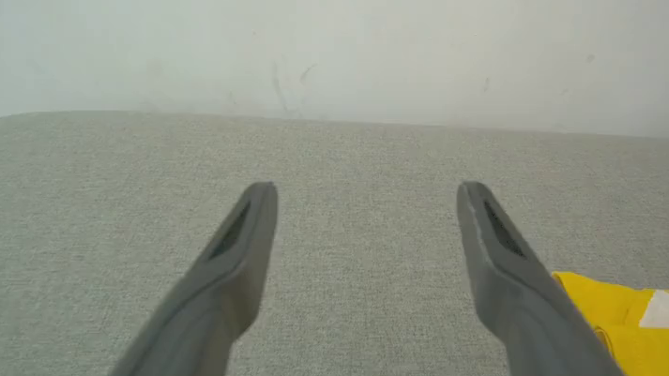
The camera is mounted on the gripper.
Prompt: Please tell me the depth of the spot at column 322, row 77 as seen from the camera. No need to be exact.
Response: 0.56 m.

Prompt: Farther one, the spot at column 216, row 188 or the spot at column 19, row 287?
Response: The spot at column 216, row 188.

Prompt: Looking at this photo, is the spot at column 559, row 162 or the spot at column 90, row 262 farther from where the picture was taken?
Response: The spot at column 559, row 162.

